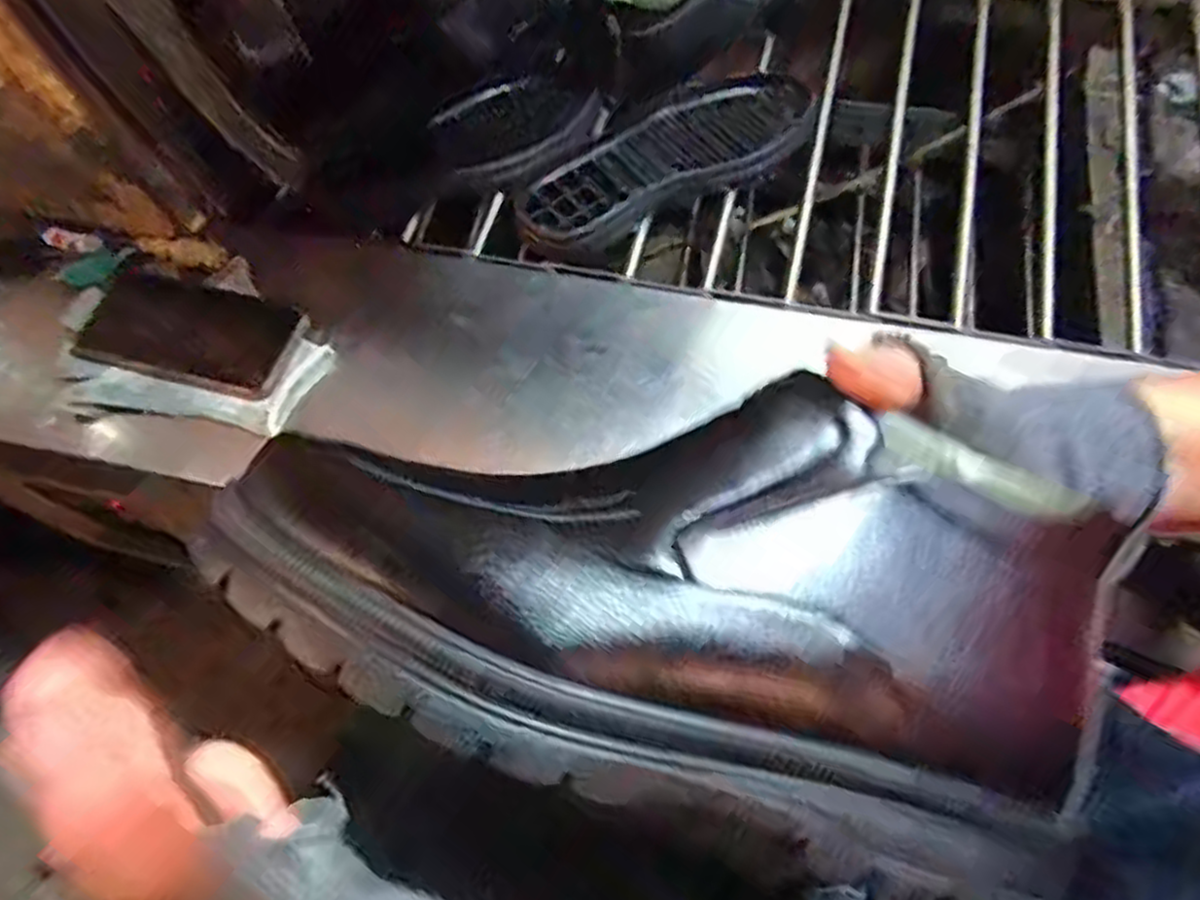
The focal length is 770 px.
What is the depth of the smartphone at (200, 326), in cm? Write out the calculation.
Edge pixels: (94, 308), (280, 356)
Real size parallel to the image plane ≈ 14.2 cm
Size in pixels = √((280 - 94)² + (356 - 308)²) = 192 px
Distance = focal length · real size / size in pixels = 770 · 14.2 / 192 = 56.9 cm
